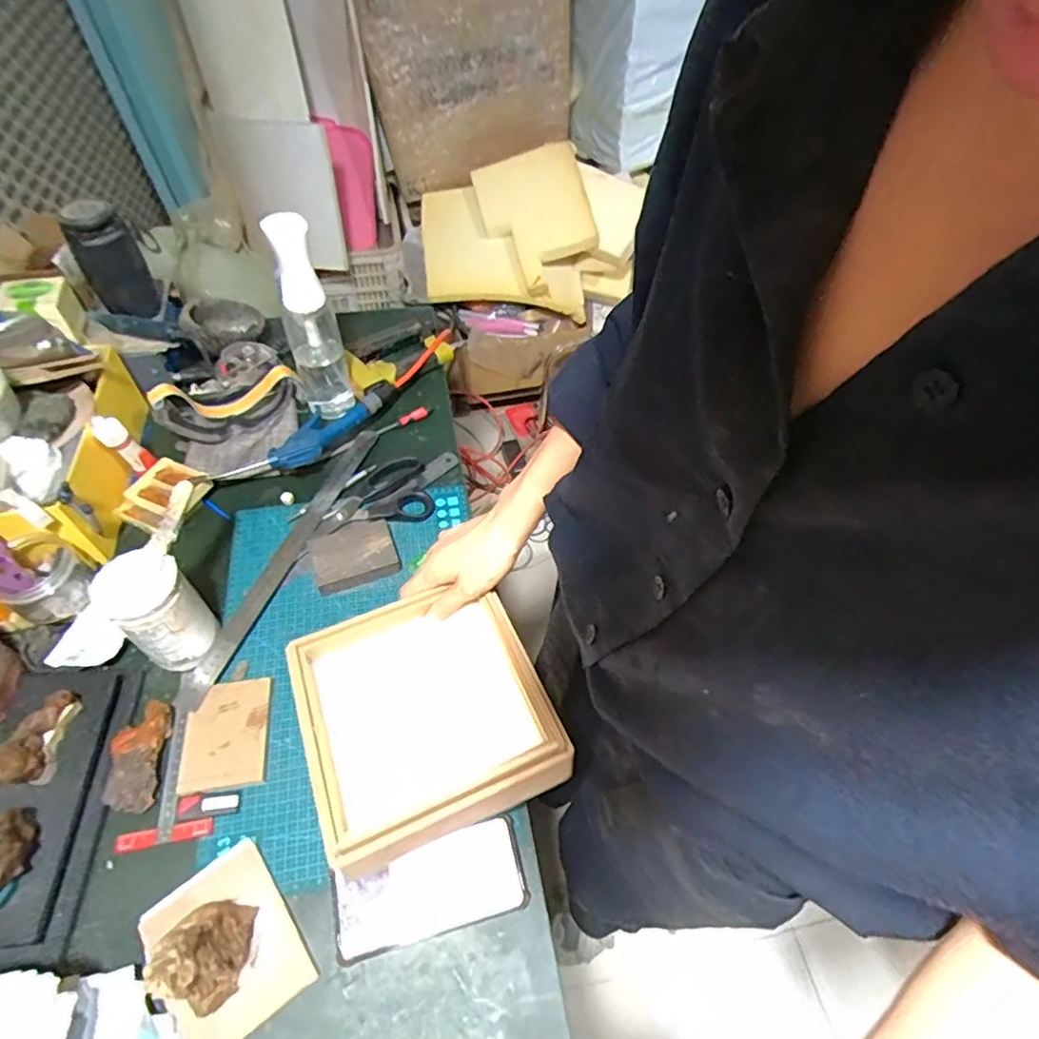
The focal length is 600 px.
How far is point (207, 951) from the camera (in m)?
0.428
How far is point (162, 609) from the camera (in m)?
0.580
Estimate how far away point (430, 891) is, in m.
0.523
